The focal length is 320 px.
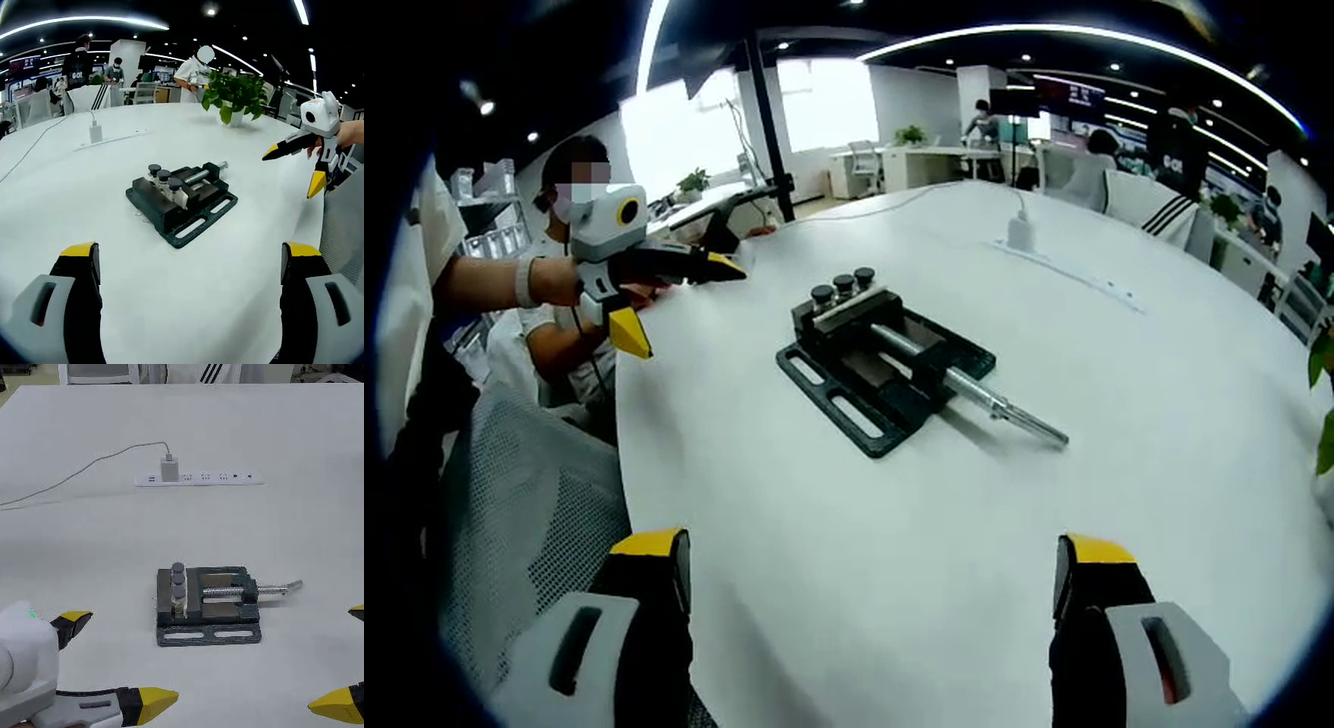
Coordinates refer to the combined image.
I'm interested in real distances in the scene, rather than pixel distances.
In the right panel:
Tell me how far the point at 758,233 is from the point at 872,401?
0.640 meters

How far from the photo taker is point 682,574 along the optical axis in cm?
7.8

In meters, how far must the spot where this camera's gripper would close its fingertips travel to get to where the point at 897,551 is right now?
0.047

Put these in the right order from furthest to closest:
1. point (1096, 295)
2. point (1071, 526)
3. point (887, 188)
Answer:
point (887, 188), point (1096, 295), point (1071, 526)

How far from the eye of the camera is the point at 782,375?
281mm

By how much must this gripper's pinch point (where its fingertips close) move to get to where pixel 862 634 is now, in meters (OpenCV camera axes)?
(-0.005, 0.065, 0.001)

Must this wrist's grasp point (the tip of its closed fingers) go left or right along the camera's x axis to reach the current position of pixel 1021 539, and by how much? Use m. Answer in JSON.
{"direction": "right", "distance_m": 0.083}

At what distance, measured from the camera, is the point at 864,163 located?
3.616 metres

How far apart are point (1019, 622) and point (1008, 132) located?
440.1 cm

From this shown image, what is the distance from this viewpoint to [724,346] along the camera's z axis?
0.332 metres

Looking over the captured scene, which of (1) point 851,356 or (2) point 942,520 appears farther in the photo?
(1) point 851,356

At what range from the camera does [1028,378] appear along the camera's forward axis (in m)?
0.238

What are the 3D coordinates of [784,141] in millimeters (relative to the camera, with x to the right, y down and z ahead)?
(-1135, -3399, 3455)

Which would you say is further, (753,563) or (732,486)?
(732,486)

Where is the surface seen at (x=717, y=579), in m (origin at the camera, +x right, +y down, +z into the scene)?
(-0.089, 0.117, 0.153)

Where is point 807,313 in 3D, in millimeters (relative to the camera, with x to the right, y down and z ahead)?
(-51, -62, 273)

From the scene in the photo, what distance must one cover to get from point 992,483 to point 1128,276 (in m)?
0.437

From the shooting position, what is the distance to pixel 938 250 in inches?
17.69

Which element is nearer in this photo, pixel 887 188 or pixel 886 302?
pixel 886 302

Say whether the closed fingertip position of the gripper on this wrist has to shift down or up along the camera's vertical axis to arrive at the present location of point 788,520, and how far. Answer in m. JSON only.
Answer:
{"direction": "down", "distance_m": 0.022}

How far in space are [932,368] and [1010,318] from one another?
15.0 cm

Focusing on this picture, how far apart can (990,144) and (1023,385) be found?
432.6cm

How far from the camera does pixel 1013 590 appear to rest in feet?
0.426

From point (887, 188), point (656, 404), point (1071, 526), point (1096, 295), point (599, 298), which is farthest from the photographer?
point (887, 188)

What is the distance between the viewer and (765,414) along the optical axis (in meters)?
0.248

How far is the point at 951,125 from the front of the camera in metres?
4.205

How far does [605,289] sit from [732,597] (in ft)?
0.818
